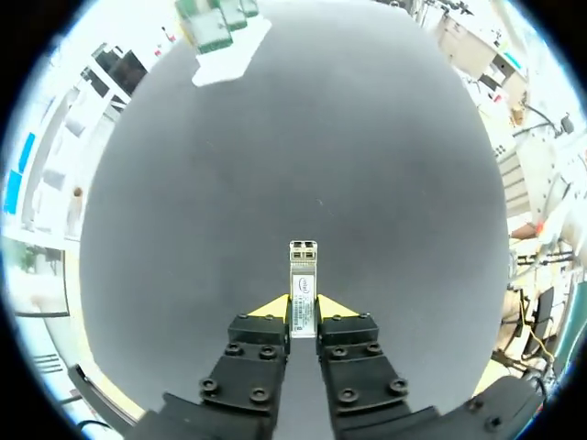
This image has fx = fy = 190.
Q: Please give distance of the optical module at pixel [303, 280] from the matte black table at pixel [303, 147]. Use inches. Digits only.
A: 4.7
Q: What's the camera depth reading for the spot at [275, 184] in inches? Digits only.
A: 6.4
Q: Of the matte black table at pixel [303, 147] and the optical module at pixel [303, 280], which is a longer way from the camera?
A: matte black table
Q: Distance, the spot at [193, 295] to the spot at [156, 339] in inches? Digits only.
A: 3.4
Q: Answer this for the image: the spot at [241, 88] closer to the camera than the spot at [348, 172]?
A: No
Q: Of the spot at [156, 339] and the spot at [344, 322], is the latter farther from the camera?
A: No
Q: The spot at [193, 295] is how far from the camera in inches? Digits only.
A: 5.7
